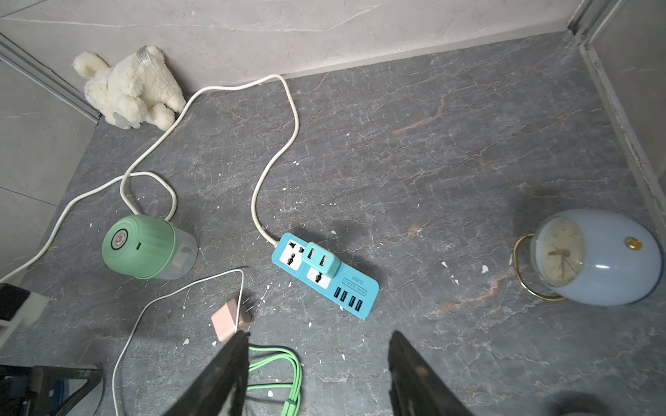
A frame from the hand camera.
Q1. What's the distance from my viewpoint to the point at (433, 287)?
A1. 31.8 cm

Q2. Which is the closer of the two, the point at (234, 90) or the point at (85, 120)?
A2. the point at (234, 90)

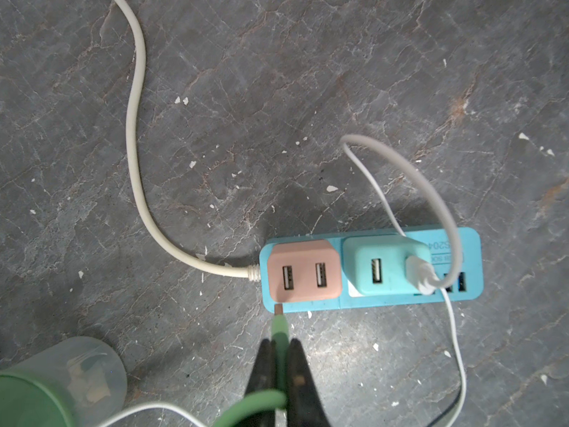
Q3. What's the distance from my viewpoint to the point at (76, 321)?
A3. 21.3 cm

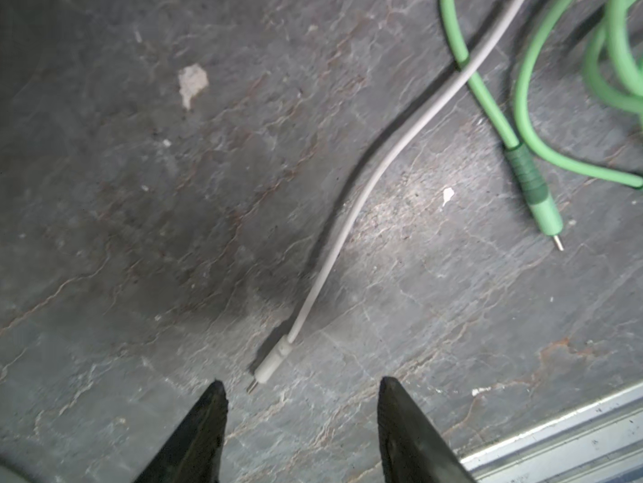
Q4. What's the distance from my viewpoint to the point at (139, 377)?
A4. 12.1 cm

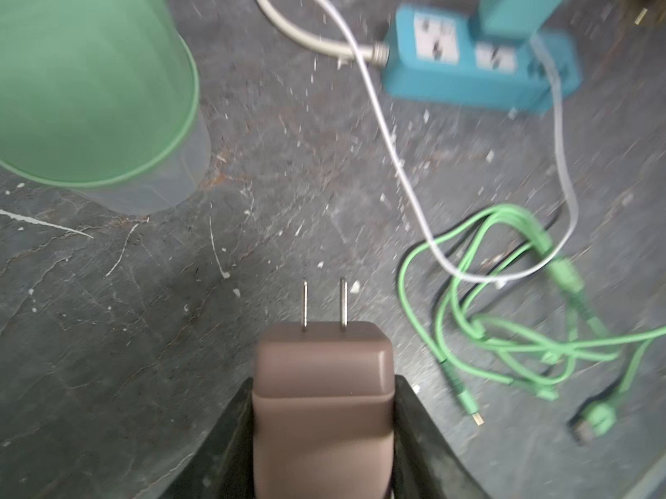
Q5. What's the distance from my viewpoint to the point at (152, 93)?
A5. 9.8 cm

